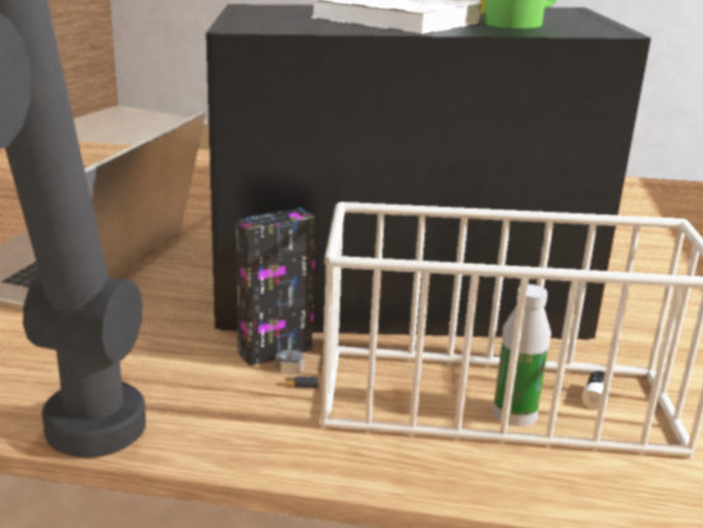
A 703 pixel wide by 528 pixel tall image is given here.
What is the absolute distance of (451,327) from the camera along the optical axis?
1084mm

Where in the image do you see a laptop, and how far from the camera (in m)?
(123,210), 1.226 m

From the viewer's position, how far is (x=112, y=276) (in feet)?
4.188

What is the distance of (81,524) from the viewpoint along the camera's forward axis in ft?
5.541

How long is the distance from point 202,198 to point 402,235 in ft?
2.144

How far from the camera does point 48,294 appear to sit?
831mm

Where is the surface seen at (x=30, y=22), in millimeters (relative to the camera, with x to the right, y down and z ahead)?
(-261, -197, 674)

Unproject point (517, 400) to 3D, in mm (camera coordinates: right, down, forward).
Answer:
(186, 154, 972)

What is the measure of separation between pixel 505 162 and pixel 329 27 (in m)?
0.274

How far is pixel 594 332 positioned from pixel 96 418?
67.4cm

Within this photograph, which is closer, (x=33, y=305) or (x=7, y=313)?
(x=33, y=305)

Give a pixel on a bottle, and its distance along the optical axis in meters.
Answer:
(525, 360), 0.951 meters

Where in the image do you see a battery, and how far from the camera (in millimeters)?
[593,390], 1018 millimeters

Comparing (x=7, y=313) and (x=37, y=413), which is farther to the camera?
(x=7, y=313)

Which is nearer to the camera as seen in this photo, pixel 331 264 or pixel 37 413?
pixel 331 264

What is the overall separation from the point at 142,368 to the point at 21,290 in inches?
11.47

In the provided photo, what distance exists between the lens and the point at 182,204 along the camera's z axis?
143.6 centimetres

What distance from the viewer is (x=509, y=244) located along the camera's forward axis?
1123 millimetres

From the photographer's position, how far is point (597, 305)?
1.168m

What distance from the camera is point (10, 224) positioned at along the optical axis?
1486 mm
